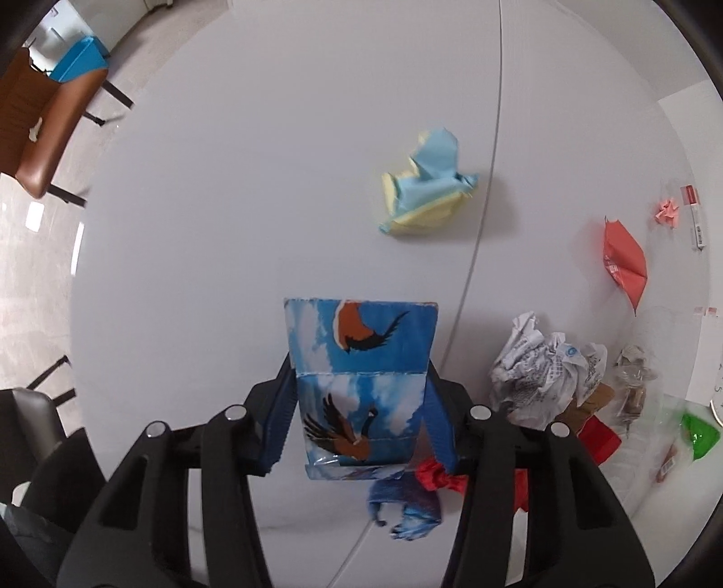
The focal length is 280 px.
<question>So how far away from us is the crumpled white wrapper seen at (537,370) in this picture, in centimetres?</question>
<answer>The camera is 10.2 centimetres from the crumpled white wrapper seen at (537,370).</answer>
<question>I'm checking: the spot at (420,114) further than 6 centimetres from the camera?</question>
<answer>Yep</answer>
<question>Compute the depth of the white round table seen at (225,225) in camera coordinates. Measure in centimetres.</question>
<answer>Approximately 12.2 centimetres.</answer>
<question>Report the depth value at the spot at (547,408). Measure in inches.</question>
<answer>It's 3.7 inches away.</answer>
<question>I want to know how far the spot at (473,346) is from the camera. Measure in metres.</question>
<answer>Roughly 0.137 metres.</answer>
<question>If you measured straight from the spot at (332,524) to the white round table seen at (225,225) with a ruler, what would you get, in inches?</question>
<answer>It's about 7.3 inches.</answer>
